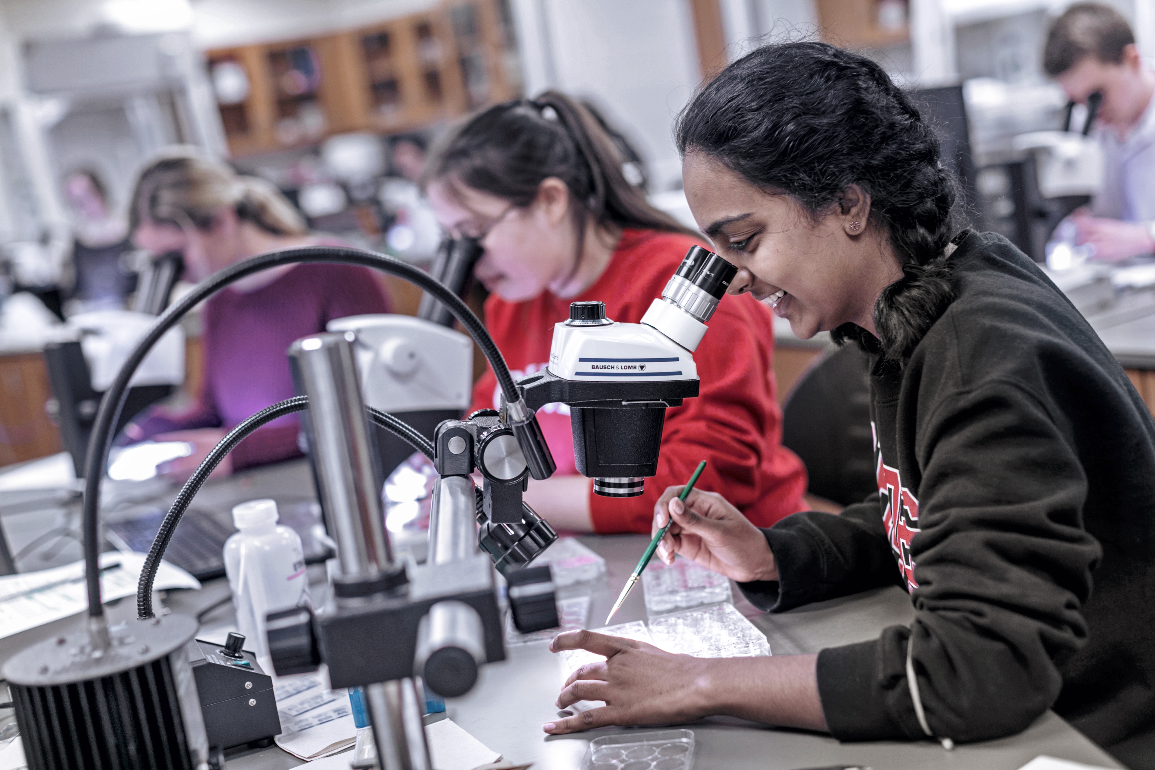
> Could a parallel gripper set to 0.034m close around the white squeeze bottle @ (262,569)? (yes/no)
No.
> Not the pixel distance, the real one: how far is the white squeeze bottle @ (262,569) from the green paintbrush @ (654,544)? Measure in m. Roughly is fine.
0.4
